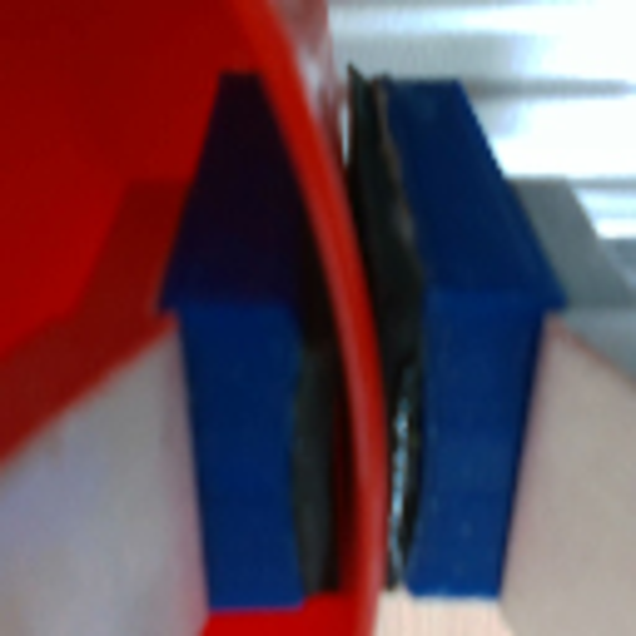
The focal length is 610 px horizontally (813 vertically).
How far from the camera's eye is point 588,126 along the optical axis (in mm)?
235

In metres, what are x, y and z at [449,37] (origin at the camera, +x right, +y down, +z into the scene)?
(0.049, -0.078, 0.230)

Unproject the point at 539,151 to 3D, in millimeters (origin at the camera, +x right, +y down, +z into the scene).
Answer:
(85, -48, 240)

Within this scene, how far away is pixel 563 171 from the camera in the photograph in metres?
0.243

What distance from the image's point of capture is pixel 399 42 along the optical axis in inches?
9.15

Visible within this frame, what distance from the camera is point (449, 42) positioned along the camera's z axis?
231 mm

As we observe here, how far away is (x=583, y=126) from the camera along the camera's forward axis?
0.235 m

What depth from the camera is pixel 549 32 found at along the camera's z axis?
0.226m

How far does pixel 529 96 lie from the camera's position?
234 millimetres

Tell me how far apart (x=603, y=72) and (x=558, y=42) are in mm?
18

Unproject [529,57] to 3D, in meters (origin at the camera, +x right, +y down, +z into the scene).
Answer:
(0.078, -0.072, 0.229)

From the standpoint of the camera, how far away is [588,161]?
23.9cm

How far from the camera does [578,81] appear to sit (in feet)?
0.753
